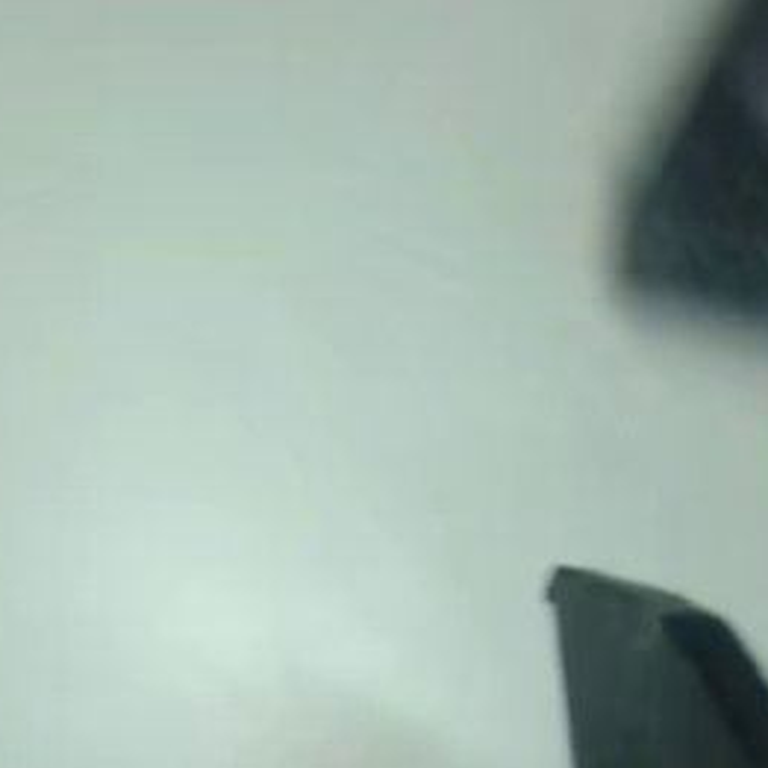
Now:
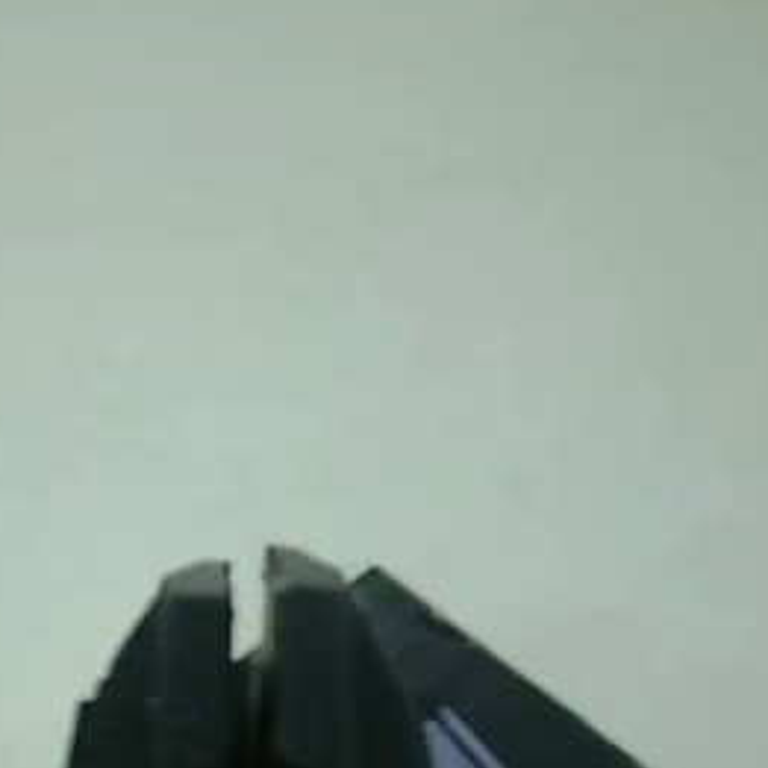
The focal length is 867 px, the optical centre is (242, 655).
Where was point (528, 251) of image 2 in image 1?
out of view
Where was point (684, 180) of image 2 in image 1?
out of view
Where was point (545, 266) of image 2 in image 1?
out of view
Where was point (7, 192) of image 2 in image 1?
out of view
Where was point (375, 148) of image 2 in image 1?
out of view
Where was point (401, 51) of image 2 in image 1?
out of view
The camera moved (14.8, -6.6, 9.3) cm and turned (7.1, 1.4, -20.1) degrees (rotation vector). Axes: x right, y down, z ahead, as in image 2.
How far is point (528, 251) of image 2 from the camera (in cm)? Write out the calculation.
Same point in image 1: out of view, so can't triangulate
Depth by eye ≈ 20.8 cm
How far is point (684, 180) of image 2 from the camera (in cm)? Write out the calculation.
Same point in image 1: out of view, so can't triangulate
Depth by eye ≈ 22.3 cm
